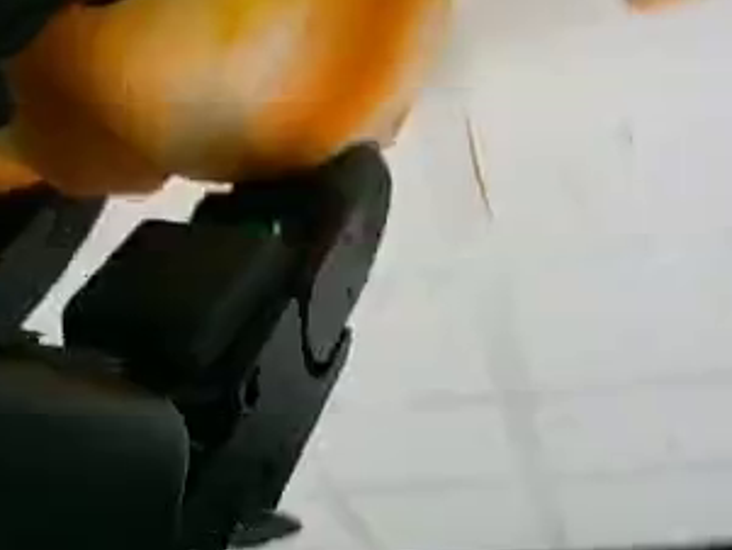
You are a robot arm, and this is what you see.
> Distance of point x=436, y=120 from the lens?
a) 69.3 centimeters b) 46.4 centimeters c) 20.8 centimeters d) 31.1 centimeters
c) 20.8 centimeters
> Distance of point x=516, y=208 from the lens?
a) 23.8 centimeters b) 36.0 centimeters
a) 23.8 centimeters
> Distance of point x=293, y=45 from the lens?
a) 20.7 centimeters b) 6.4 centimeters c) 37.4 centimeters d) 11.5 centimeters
d) 11.5 centimeters
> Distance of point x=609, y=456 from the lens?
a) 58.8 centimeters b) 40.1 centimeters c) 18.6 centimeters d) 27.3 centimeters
b) 40.1 centimeters
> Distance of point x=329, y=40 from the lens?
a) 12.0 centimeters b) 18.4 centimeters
a) 12.0 centimeters
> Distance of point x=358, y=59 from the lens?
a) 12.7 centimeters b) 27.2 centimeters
a) 12.7 centimeters
